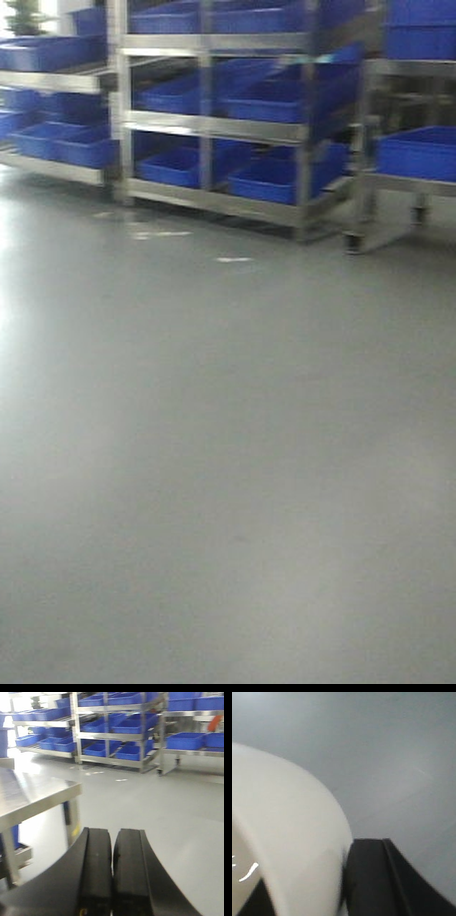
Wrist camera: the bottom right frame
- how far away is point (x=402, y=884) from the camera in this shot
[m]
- ~0.091m
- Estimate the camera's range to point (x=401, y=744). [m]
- ~1.646m
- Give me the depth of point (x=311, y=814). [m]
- ~0.108m
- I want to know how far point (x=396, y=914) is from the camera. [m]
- ~0.085m
